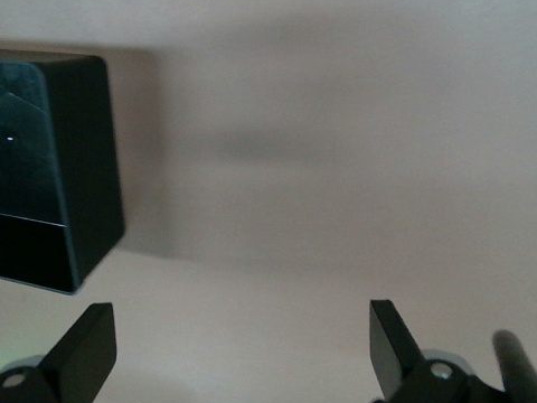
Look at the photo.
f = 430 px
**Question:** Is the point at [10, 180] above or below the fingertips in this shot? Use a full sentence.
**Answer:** The point at [10, 180] appears above the fingertips in the shot.

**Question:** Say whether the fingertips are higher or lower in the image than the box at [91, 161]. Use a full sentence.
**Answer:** The fingertips are lower in the image.

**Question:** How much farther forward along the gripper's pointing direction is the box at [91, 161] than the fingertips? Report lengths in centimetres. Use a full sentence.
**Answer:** Only counting the approach direction, the box at [91, 161] is forward of the fingertip plane by 28.5 cm.

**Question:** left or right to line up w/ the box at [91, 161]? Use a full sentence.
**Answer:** The box at [91, 161] lies to the gripper's left.

